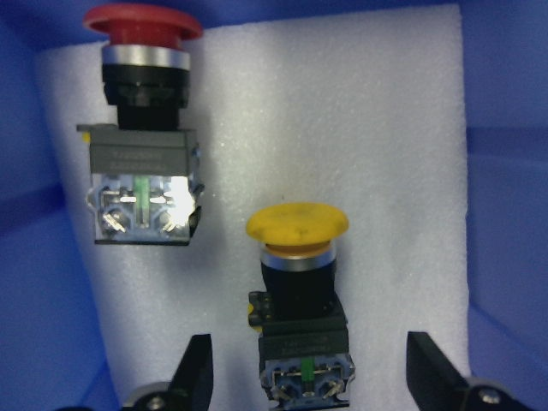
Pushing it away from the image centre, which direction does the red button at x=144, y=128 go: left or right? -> left
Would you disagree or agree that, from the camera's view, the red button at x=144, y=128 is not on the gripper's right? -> agree
